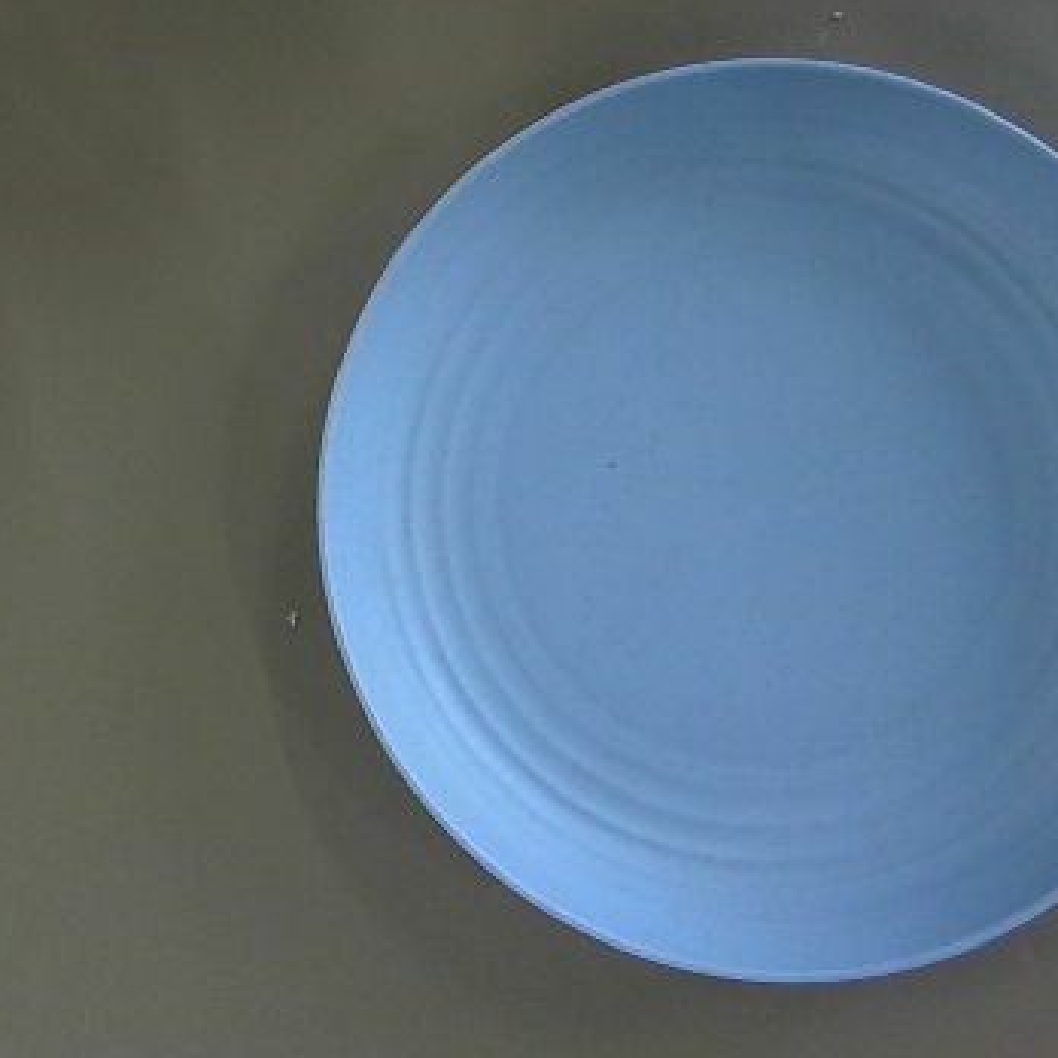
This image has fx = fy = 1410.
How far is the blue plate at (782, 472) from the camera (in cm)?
34.9
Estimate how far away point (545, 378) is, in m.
0.379
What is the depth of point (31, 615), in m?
0.387
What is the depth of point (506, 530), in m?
0.375
